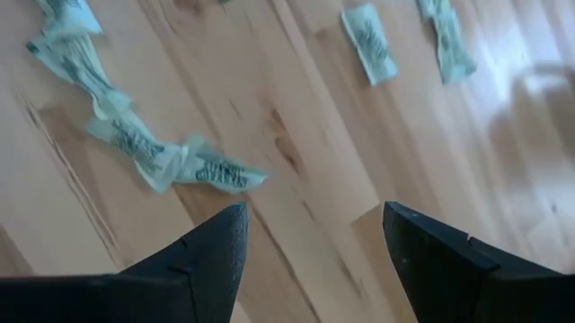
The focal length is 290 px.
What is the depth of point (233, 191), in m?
0.198
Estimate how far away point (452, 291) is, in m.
0.068
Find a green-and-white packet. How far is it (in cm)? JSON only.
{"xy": [360, 18], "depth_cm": 23.2}
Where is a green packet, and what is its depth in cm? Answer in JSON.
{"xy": [208, 167], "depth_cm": 19.4}
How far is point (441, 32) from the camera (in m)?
0.256
